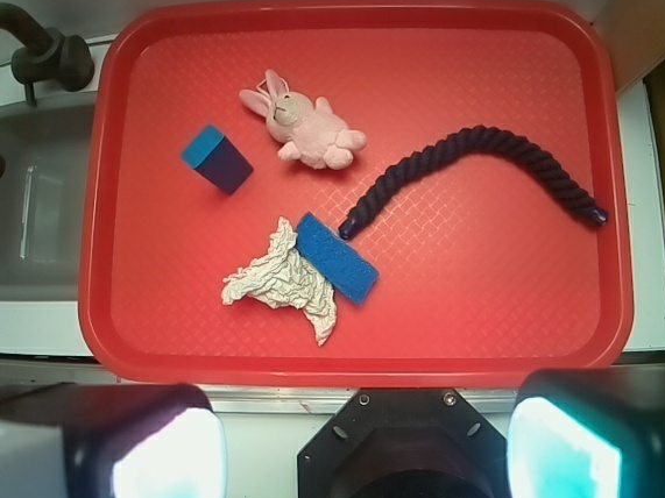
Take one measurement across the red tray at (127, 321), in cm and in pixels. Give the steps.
True size ≈ 41.1 cm
Edge pixels: (87, 193), (623, 193)
Size in pixels = 623 − 87 = 536 px
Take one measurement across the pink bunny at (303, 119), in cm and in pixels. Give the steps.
True size ≈ 4.7 cm
Edge pixels: (281, 144), (324, 96)
Size in pixels = √((324 − 281)² + (144 − 96)²) = 64 px
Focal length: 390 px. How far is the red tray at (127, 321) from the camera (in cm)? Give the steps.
Depth = focal length × true size ÷ size in pixels = 390 × 41.1 ÷ 536 = 29.9 cm
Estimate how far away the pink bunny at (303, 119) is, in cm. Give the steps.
Depth = focal length × true size ÷ size in pixels = 390 × 4.7 ÷ 64 = 28.6 cm
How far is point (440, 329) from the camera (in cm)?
28.1
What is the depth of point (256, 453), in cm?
27.7
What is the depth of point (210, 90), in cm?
30.6
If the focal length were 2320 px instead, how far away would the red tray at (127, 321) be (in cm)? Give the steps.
Depth = focal length × true size ÷ size in pixels = 2320 × 41.1 ÷ 536 = 177.9 cm
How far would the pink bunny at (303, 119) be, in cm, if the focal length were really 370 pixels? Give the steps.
Depth = focal length × true size ÷ size in pixels = 370 × 4.7 ÷ 64 = 27.2 cm
